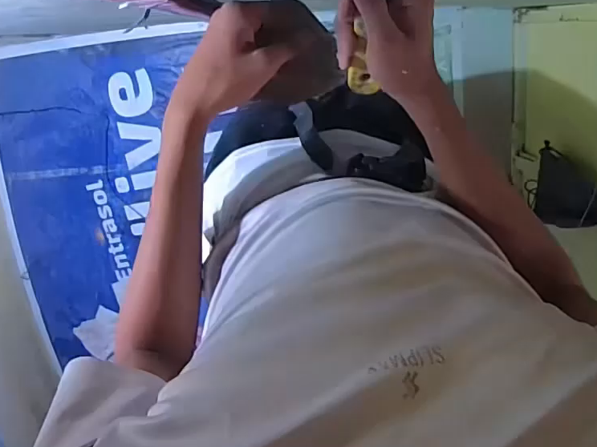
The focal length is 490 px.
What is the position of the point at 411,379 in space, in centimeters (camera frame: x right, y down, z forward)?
(5.0, 7.5, 22.0)

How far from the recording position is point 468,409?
203mm

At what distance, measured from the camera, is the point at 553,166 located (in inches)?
68.05

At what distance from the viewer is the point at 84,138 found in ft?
6.703

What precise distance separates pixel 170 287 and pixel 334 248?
0.550 feet

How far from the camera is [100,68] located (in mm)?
1935

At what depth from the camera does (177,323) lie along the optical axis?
17.22 inches

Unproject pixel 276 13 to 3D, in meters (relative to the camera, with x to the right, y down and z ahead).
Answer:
(-0.021, -0.182, 0.403)

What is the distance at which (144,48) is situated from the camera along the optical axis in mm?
1868

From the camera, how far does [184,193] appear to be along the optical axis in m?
0.416

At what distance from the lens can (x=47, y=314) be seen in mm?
2485

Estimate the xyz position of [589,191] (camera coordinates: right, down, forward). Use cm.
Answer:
(99.7, -7.4, 148.9)

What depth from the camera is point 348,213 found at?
1.247 feet
